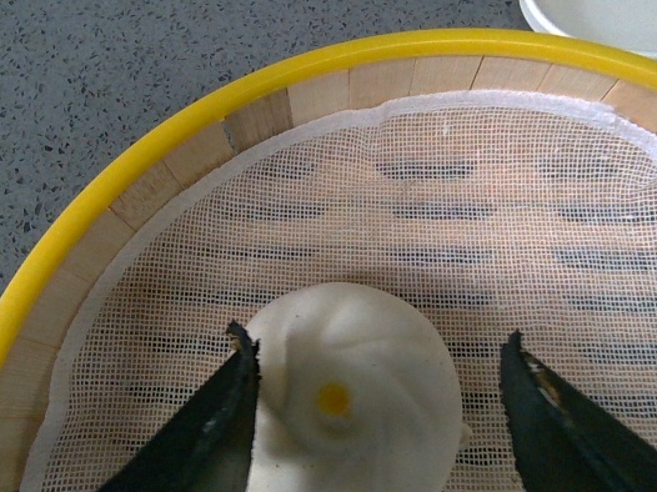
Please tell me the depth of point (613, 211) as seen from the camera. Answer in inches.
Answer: Depth: 5.6 inches.
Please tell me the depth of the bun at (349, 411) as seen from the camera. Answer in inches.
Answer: Depth: 3.8 inches.
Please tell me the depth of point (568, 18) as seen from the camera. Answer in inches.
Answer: Depth: 7.9 inches.
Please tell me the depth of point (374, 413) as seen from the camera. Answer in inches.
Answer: Depth: 3.9 inches.
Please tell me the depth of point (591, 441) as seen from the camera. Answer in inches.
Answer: Depth: 2.8 inches.
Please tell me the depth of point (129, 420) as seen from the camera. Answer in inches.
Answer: Depth: 4.8 inches.
